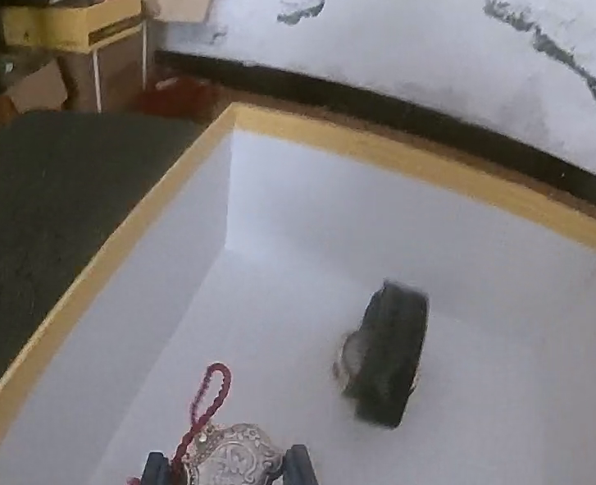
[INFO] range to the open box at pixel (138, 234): 20 centimeters
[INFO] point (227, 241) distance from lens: 33 centimeters
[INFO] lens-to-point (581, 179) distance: 150 centimeters
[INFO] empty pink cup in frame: false
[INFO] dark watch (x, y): (385, 365)
